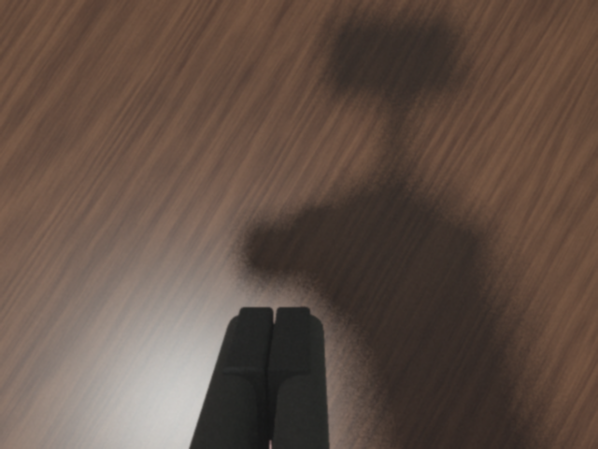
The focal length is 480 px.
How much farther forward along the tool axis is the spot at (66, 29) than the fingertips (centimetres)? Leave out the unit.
14.4
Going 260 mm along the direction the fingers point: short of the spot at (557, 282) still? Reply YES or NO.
NO
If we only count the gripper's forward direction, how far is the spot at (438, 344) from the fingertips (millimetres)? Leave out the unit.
96
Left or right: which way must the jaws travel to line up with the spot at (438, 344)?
right
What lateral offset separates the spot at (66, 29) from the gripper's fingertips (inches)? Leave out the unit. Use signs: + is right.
-4.5
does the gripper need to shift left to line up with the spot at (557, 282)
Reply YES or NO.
NO
